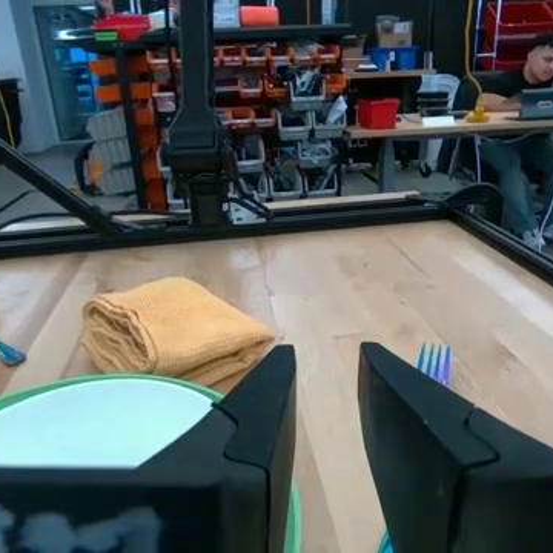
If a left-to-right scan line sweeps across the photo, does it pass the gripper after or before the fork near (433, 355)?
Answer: Before
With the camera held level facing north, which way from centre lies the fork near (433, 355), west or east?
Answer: East
